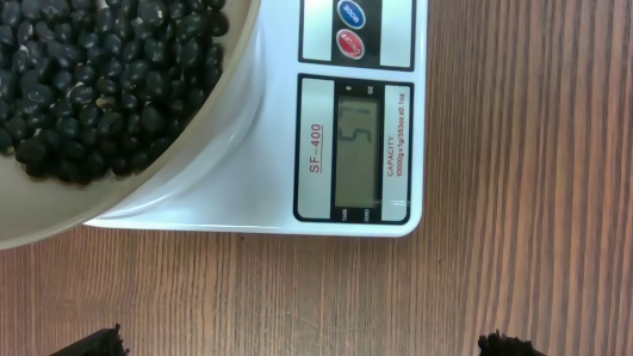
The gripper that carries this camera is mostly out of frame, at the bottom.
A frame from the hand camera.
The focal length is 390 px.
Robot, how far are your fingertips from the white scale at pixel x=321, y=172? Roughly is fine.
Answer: 4in
